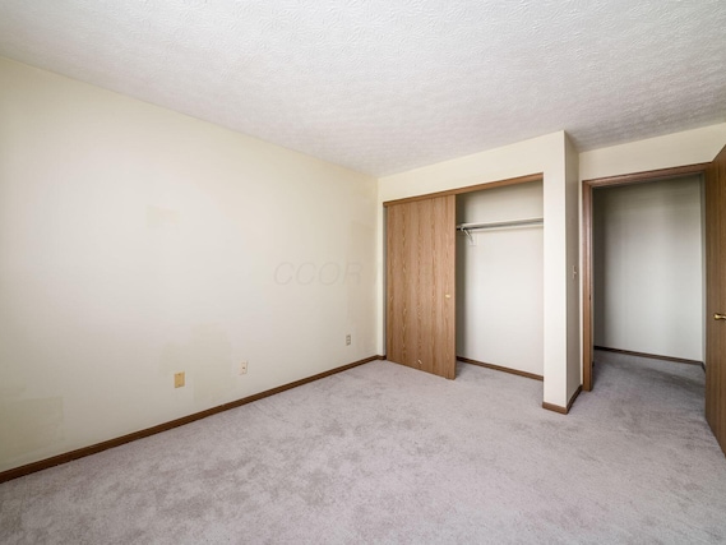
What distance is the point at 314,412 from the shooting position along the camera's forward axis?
264 cm

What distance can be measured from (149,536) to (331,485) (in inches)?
34.4

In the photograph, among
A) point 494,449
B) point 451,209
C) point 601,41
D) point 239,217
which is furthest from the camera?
point 451,209

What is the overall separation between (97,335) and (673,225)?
6.26m

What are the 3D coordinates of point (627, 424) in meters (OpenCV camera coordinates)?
(2.05, 1.18, 2.48)

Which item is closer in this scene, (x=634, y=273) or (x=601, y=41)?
(x=601, y=41)

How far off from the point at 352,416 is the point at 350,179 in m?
2.65

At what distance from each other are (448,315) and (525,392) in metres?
1.03

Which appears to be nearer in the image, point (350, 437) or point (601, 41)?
point (601, 41)

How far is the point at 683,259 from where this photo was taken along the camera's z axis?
411 centimetres

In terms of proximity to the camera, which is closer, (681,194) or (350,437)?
(350,437)

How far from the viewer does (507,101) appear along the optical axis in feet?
7.27

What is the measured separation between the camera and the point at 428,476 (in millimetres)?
1843

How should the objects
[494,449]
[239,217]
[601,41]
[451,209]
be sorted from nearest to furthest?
[601,41] < [494,449] < [239,217] < [451,209]

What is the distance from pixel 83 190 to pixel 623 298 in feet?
20.1

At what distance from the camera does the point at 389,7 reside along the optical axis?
1.40 m

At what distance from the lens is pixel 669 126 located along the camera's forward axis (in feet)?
8.74

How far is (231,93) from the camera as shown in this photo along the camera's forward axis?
2.10 meters

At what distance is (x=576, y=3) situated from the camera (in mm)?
1399

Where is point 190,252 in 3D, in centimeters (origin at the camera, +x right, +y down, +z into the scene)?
(-139, -16, 245)

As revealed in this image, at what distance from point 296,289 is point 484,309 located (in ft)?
7.67

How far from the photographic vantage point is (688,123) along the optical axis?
260 cm

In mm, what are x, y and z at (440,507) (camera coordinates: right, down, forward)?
(396, 1209, 1610)
